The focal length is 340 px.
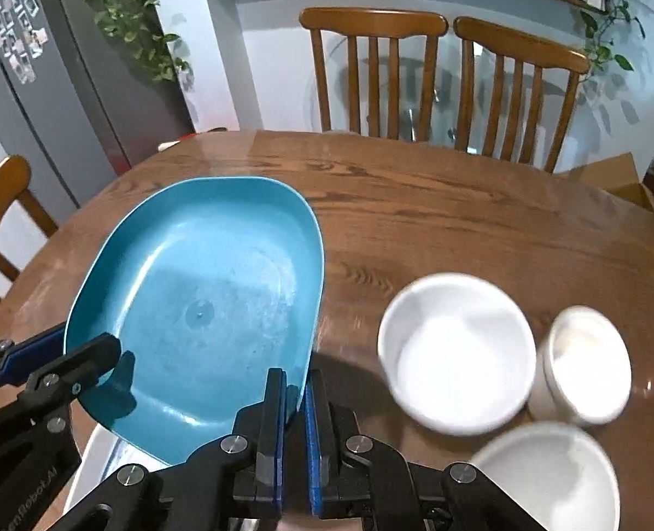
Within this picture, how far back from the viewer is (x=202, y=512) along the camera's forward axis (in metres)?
0.050

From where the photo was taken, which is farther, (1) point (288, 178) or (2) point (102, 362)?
(1) point (288, 178)

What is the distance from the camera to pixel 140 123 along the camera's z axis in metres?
1.047

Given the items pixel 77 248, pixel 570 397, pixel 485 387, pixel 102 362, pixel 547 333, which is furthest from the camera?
pixel 77 248

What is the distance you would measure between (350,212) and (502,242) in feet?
0.558

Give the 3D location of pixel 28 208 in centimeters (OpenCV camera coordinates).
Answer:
(-53.0, -11.8, 42.3)

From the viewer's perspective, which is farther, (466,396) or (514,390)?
(466,396)

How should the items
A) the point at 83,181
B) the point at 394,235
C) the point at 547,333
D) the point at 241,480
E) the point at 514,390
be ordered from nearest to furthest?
the point at 241,480 < the point at 514,390 < the point at 547,333 < the point at 394,235 < the point at 83,181

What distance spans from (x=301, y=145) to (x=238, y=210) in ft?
1.098

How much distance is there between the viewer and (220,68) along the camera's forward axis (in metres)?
1.054

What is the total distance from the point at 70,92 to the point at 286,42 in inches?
31.06

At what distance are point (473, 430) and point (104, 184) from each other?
1.306 m

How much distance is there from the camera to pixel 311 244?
0.147 m

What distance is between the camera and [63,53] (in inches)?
24.70

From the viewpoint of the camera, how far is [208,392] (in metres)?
0.132

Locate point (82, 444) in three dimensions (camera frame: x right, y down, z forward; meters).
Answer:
(-0.211, 0.154, 0.206)

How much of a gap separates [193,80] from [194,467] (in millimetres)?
1386

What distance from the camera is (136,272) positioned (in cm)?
16.4

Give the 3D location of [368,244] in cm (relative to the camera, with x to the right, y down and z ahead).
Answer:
(4.1, -2.1, 33.5)

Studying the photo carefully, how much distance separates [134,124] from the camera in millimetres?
1024

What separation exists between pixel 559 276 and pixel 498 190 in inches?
5.51

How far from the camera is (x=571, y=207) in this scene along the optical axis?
0.363 m

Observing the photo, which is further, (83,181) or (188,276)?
(83,181)
